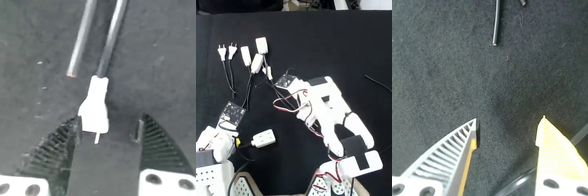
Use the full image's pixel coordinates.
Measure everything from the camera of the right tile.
Determine whether point [469, 81] is positioned farther from the camera than point [578, 39]. (Y/N)
Answer:
Y
ok so point [511, 145] and point [457, 177], which one is further away from the camera in this shot
Answer:
Point [511, 145]
camera to point [556, 145] distance pls
Round it.
Answer:
About 4 inches
If you stretched a string from point [469, 81] straight to point [457, 177], how long would it be? Round it.
Answer:
About 3 inches
I want to know how far point [520, 85] is from point [556, 145]. Round it.
Answer:
About 2 inches
How much is the distance from point [511, 145] to point [531, 47]? Round it.
Answer:
About 3 inches
